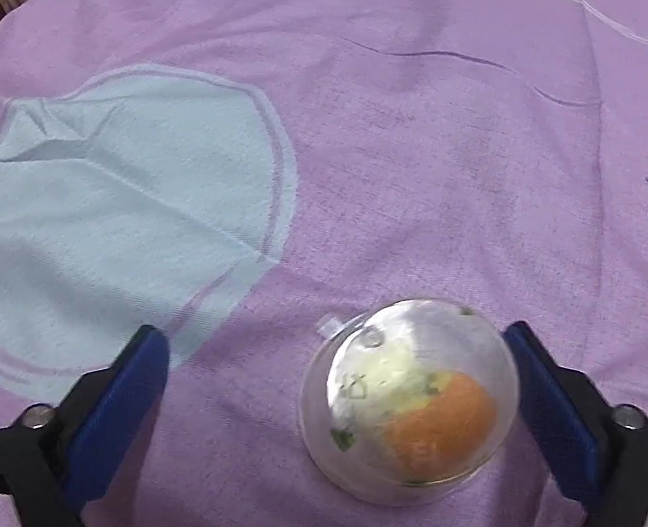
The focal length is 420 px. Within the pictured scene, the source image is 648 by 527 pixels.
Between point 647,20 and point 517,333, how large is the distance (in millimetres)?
318

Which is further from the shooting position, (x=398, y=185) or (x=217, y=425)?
(x=398, y=185)

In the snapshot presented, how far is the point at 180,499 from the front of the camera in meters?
0.098

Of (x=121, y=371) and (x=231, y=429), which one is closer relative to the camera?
(x=121, y=371)

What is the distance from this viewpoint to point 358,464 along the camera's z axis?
8.8 cm

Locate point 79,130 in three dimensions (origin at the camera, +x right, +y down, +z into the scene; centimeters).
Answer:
(-10.4, -5.3, 15.1)

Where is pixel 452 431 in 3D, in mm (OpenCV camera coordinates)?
(27, 36, 82)

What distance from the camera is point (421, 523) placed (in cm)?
9.5

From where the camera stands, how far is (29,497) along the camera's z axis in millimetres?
46

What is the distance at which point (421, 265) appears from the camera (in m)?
0.129

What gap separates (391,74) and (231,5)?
104 millimetres

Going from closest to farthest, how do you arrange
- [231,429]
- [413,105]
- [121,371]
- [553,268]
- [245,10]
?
[121,371], [231,429], [553,268], [413,105], [245,10]

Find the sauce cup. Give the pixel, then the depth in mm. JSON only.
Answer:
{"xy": [408, 399], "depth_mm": 85}

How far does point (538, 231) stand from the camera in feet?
0.440

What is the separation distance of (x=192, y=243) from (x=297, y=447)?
69 millimetres

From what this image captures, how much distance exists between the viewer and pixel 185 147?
148 mm

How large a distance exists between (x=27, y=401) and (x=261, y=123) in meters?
0.132

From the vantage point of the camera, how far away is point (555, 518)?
0.093m
